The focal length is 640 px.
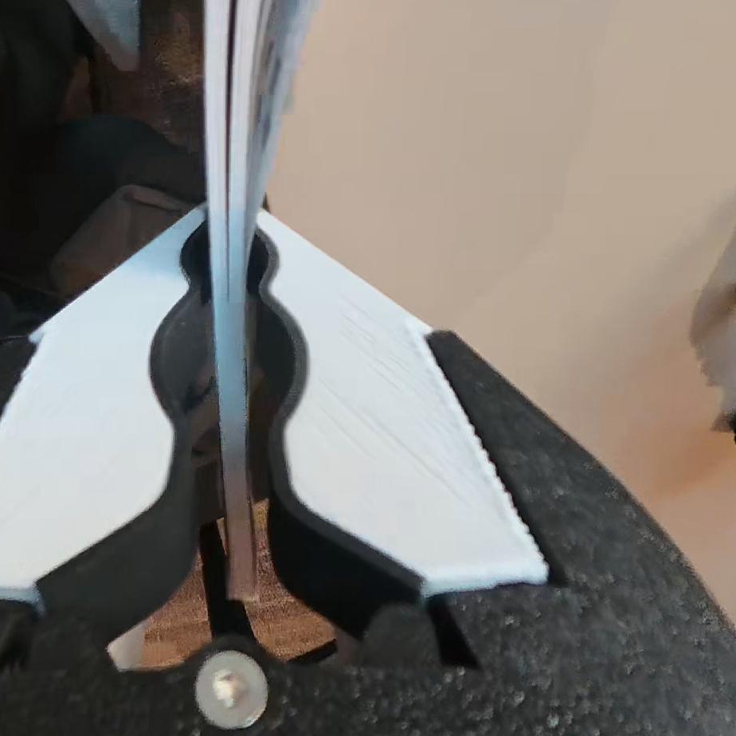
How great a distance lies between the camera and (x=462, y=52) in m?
0.231

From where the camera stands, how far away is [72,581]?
0.063 meters

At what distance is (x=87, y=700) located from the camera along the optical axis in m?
0.051

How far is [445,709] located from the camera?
0.057 meters

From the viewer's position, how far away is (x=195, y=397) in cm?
41.0

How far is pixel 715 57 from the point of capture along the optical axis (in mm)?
259

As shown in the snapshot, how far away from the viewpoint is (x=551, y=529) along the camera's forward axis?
7.8 cm

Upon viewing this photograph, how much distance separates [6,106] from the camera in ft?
0.948
